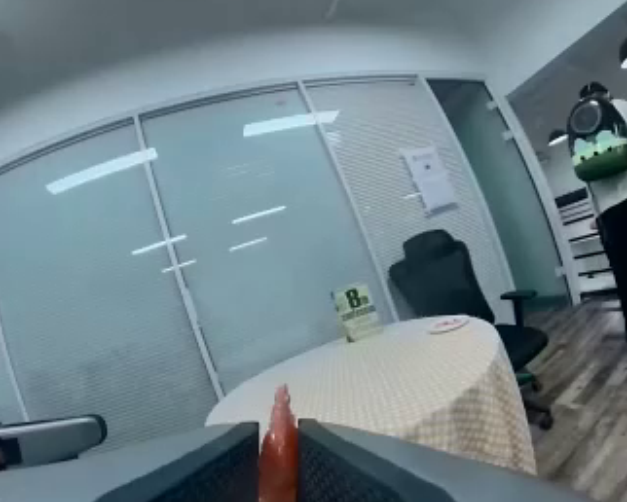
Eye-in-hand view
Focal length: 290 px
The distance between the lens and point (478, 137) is 278.0 centimetres.
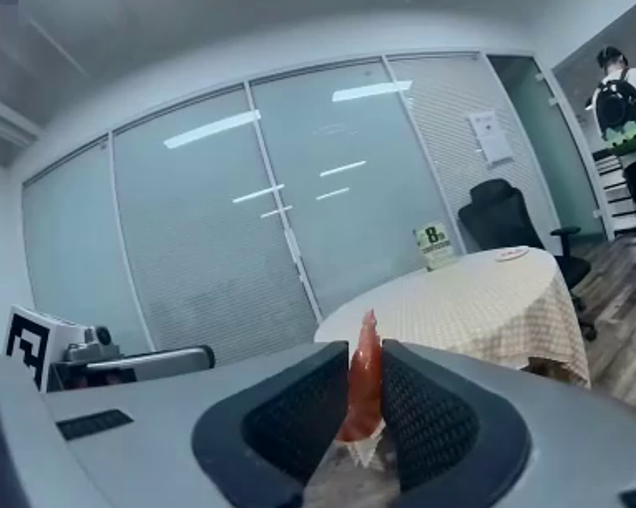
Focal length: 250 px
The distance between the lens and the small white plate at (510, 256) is 86.9 centimetres.
